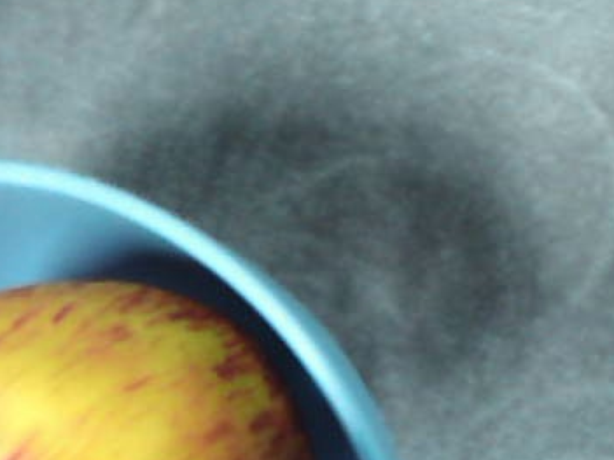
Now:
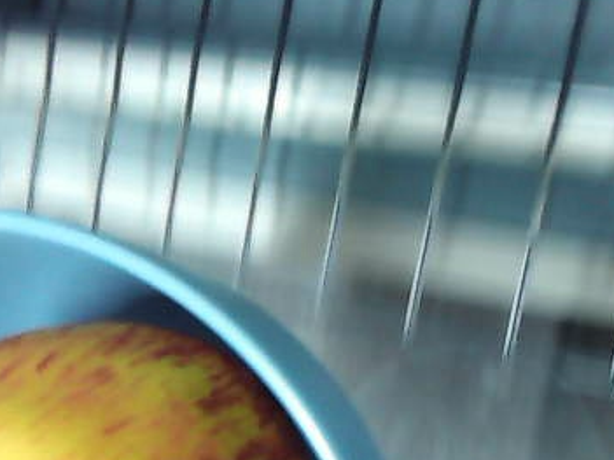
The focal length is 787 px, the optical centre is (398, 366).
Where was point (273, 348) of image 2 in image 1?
moved
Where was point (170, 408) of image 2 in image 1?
moved
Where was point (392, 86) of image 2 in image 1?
out of view
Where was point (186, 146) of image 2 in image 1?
out of view
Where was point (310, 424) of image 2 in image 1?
moved
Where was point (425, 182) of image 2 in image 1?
out of view
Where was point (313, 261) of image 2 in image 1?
out of view
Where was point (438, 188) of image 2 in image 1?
out of view
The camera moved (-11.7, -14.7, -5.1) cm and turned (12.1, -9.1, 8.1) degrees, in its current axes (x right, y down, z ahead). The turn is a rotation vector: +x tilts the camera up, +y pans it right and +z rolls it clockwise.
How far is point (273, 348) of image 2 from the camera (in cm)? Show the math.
Match in image 1: it moved, so can't triangulate
Depth by eye ≈ 9.3 cm
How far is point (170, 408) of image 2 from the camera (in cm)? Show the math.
Match in image 1: it moved, so can't triangulate
Depth by eye ≈ 10.1 cm
